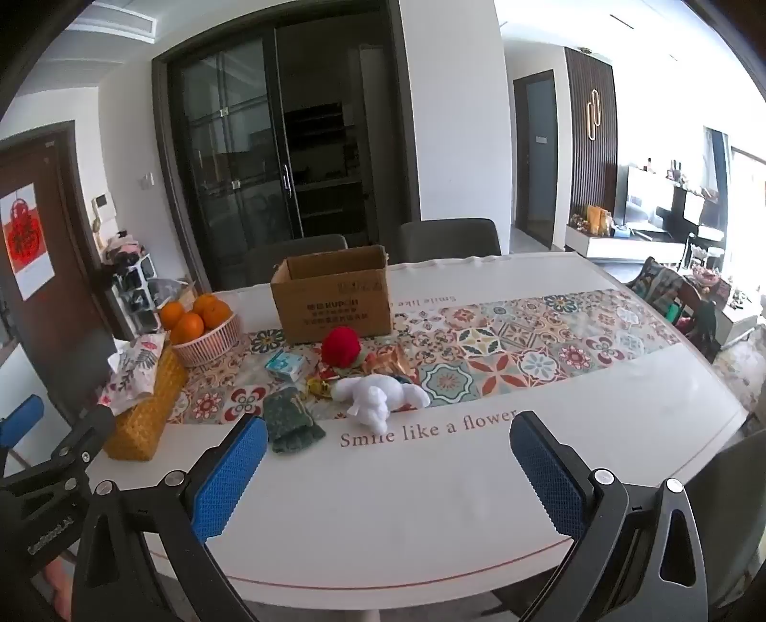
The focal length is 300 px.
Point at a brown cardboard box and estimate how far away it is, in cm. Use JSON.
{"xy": [320, 292], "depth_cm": 55.0}
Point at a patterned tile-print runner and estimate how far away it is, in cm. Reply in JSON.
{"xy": [469, 353], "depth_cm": 55.0}
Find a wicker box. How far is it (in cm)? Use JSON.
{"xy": [144, 422], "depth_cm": 37.9}
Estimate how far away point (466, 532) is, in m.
0.28
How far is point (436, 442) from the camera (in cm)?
39.8
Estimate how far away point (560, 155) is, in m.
2.23
